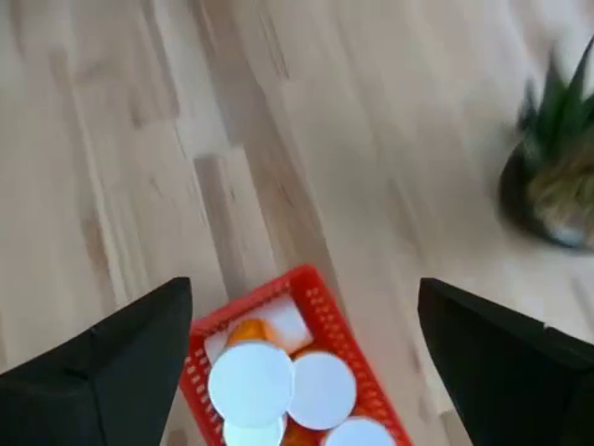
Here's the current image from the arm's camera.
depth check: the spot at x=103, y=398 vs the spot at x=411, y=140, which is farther The spot at x=411, y=140.
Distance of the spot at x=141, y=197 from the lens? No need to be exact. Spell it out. Three hundred thirty millimetres.
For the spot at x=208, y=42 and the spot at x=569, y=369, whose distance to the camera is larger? The spot at x=208, y=42.
